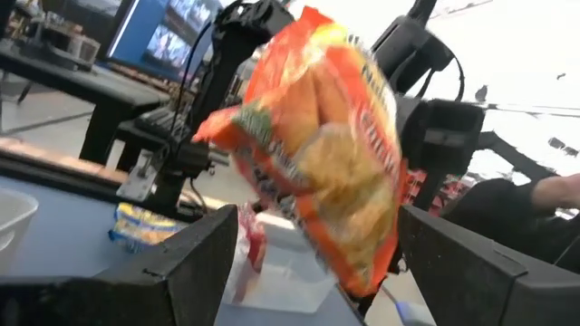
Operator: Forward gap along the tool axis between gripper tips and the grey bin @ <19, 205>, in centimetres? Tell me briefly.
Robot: 17.7 centimetres ahead.
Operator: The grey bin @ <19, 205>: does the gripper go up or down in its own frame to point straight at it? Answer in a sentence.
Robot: Move down.
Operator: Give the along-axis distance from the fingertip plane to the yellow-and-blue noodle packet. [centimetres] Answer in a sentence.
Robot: It's 27.5 centimetres.
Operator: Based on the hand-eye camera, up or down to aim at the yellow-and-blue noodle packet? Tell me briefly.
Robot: Down.
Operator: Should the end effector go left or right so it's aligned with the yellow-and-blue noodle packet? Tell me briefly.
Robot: Left, as far as I can tell.
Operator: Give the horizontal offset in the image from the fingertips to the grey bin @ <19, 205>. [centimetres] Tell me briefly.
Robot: For the grey bin @ <19, 205>: 29.9 centimetres left.
